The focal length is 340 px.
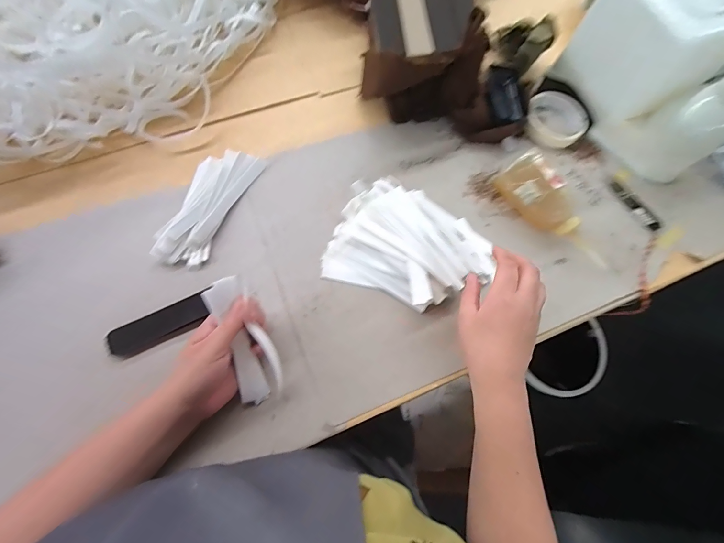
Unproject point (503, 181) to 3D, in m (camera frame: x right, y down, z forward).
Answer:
(0.187, -0.120, 0.448)

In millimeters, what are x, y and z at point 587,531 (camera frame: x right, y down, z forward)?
(715, 823, 1075)

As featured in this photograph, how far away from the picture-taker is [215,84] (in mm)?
492

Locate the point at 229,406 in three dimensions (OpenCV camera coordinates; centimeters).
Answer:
(-14.6, 14.9, 37.2)

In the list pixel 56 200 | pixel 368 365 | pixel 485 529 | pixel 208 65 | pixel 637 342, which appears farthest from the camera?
pixel 637 342

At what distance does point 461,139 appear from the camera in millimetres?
517

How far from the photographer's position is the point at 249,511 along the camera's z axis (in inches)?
9.58

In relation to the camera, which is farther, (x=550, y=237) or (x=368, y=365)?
(x=550, y=237)

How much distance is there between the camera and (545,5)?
0.621 m

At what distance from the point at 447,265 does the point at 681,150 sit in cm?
37.8

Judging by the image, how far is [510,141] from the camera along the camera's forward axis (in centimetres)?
51.5

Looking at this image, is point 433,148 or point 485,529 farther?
point 433,148

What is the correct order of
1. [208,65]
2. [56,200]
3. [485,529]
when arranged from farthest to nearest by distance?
[208,65], [56,200], [485,529]

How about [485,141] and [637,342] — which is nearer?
[485,141]

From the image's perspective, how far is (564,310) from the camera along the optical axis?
0.429m

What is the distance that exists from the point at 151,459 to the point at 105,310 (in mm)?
200

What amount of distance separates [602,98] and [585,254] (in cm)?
23.5

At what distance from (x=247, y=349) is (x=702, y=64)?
644 millimetres

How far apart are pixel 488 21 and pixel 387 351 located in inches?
23.34

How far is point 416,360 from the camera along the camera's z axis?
0.403 meters

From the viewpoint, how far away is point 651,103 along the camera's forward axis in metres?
0.463

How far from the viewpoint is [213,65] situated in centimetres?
49.6

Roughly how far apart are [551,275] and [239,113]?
0.490m
